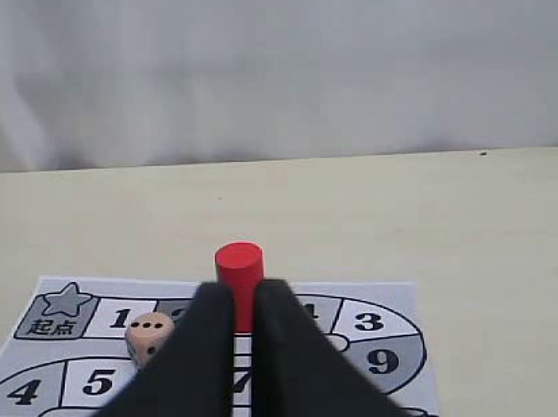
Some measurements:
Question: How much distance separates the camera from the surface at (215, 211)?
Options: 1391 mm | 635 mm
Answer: 635 mm

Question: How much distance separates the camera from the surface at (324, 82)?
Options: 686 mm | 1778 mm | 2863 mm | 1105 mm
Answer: 686 mm

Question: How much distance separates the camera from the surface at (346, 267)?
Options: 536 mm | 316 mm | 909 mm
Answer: 536 mm

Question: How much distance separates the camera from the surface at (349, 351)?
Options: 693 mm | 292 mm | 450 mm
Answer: 450 mm

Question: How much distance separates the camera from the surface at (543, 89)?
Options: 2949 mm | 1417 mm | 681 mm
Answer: 681 mm

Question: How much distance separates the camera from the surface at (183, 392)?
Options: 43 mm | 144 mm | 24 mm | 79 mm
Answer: 79 mm

